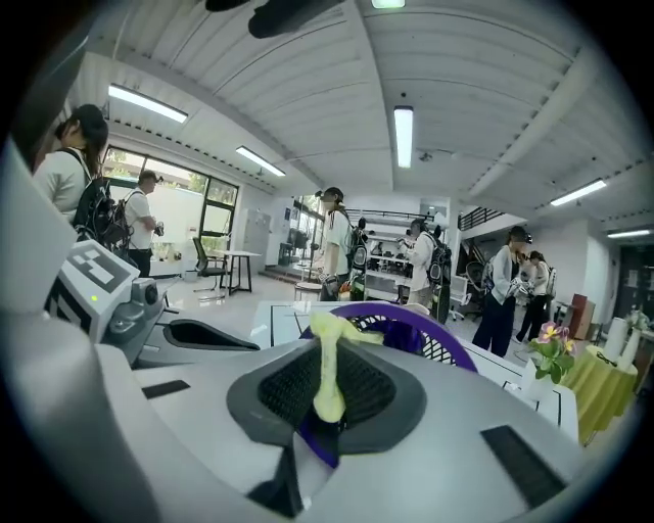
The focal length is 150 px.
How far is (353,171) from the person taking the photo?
3.17 m

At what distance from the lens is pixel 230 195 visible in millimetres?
3720

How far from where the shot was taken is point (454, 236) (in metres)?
2.90

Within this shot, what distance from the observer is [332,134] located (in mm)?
2064

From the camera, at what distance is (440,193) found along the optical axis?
9.852 ft

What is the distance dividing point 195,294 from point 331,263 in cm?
256.6

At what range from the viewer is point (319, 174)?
3.56 metres

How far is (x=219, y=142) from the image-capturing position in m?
2.21

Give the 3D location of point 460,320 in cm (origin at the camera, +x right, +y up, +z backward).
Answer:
(268.3, -118.8, -252.8)

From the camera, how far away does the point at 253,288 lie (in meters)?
3.05

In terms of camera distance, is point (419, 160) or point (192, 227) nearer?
point (419, 160)

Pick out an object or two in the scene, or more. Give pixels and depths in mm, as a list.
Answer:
- cloth (328, 373): 99 mm

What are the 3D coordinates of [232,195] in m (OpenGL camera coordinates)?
(-2.790, 1.919, -3.777)

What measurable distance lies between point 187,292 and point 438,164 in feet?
16.79

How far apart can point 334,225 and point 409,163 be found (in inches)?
71.45

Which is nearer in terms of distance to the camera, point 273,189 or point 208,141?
point 208,141

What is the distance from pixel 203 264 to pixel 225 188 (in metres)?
2.69

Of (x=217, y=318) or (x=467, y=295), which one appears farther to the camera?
(x=467, y=295)
